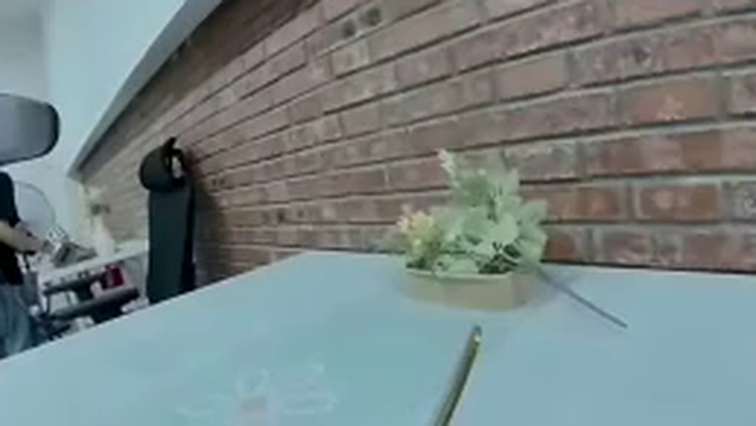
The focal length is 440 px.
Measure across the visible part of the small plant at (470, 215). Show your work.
Real size ~ 13.2 cm
Edges: (464, 271), (477, 167)
Size in the image = sqrt((477 - 464)**2 + (271 - 167)**2) = 105 px
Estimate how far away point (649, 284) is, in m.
0.48
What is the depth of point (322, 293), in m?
0.68
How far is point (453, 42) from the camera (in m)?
0.63
